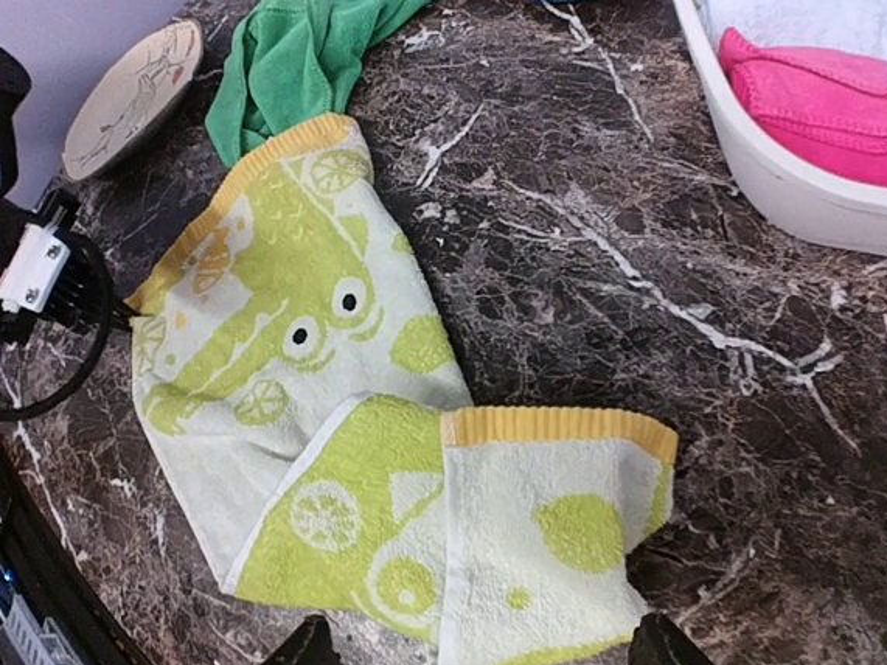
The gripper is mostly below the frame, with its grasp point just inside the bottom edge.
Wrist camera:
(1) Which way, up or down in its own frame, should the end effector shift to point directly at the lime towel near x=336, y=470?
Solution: Down
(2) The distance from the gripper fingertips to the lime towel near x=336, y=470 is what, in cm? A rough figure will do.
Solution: 14cm
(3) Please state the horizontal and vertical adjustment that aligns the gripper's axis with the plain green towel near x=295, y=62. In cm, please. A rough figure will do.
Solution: Left 13cm, then up 15cm
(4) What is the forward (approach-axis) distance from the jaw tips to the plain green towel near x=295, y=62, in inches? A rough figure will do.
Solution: 13in
